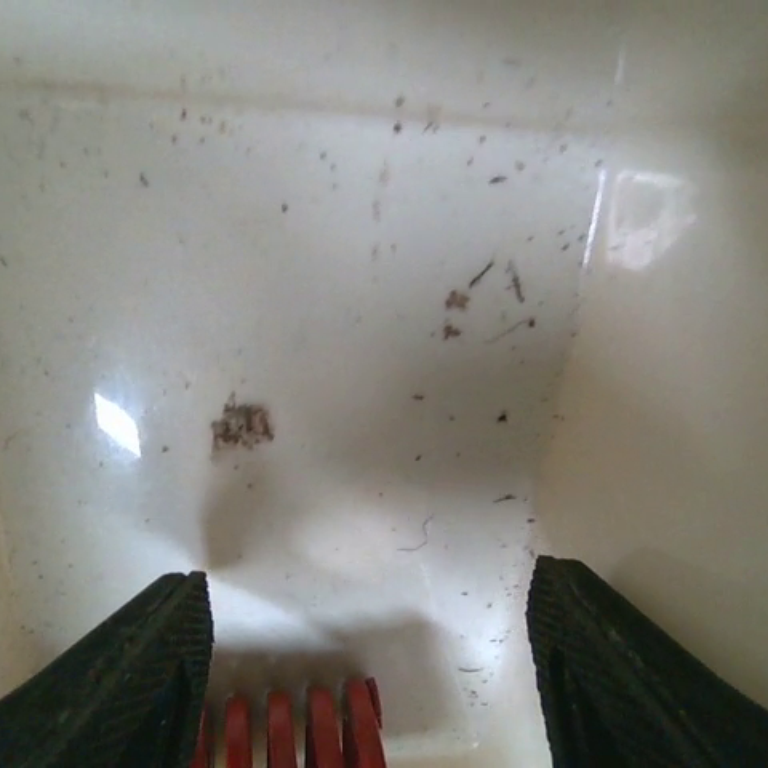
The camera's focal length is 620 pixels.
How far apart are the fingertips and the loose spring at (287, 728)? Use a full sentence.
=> The distance from the fingertips to the loose spring at (287, 728) is 3.8 centimetres.
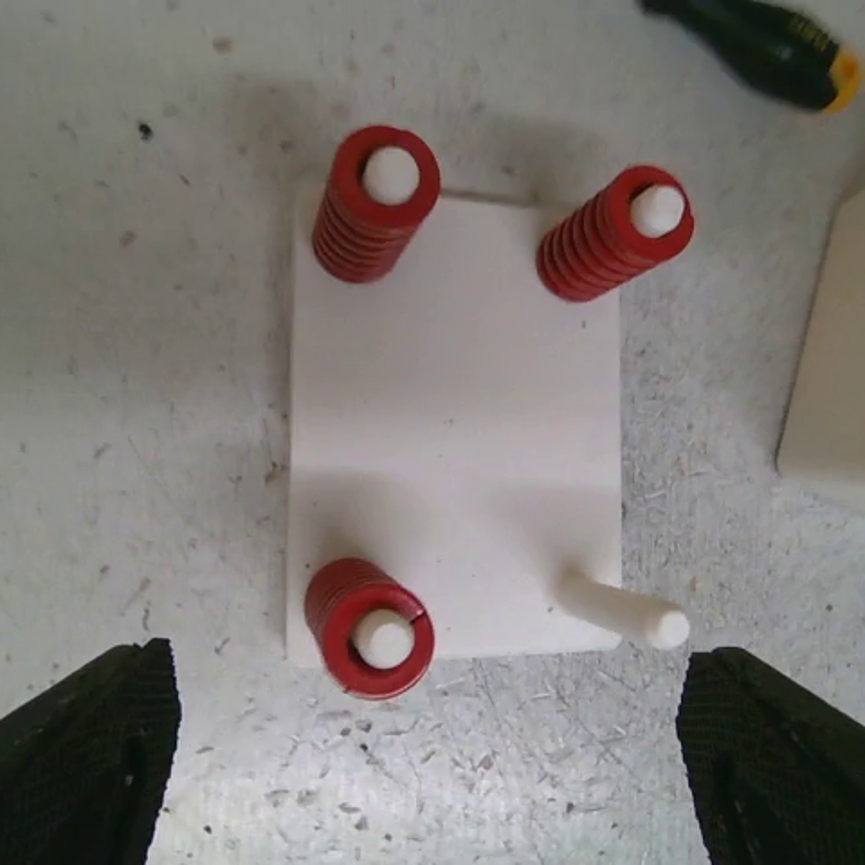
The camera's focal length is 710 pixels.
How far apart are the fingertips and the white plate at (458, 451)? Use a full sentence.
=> The distance from the fingertips to the white plate at (458, 451) is 15.0 centimetres.
